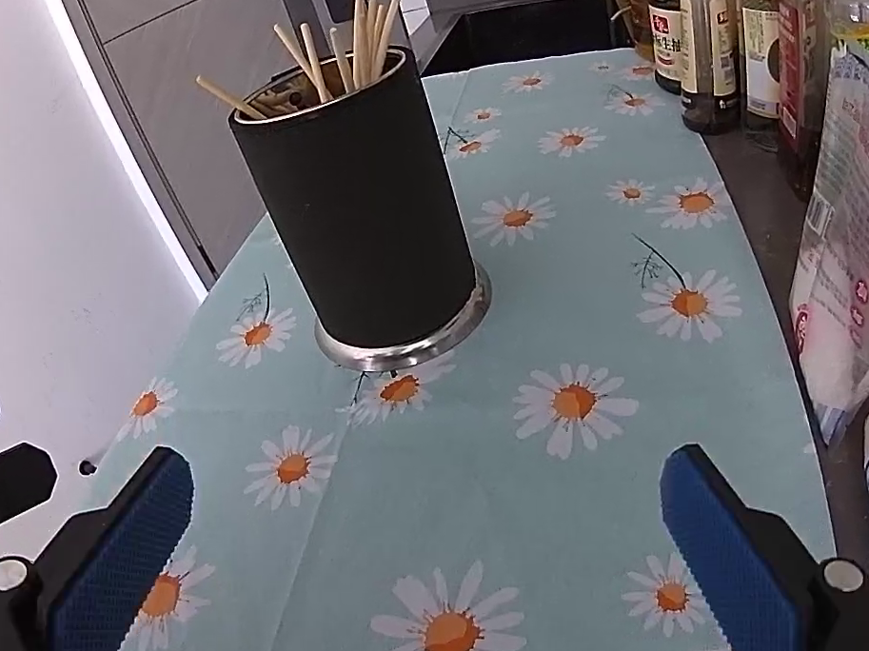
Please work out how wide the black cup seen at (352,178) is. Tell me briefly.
Somewhere near 9.8 cm.

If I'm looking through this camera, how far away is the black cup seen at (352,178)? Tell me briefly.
Close to 28.3 cm.

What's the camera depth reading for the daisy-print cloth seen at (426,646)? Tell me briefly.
The depth is 20.9 cm.

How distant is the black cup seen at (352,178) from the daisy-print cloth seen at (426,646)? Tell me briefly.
My estimate is 21.7 cm.

